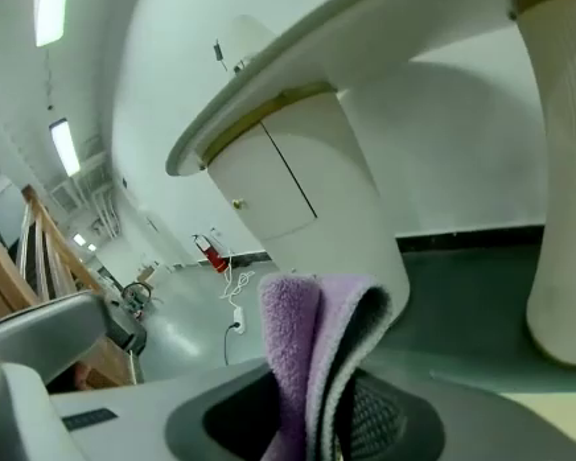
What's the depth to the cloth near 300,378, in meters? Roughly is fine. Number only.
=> 0.07
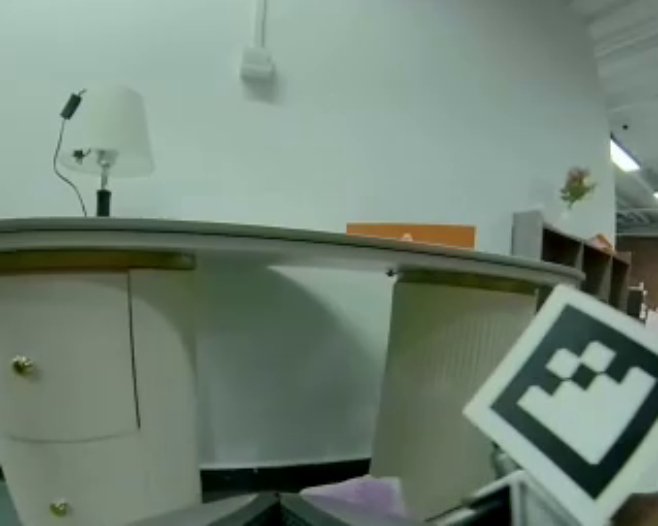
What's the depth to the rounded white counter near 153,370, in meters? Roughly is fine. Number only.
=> 0.38
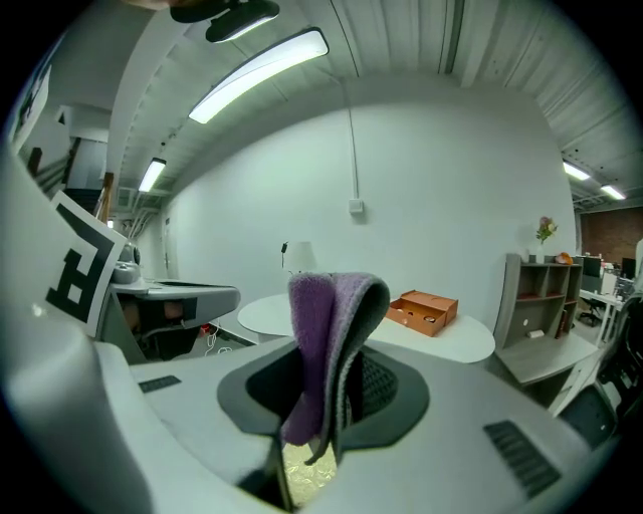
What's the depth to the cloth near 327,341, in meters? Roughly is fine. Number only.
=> 0.08
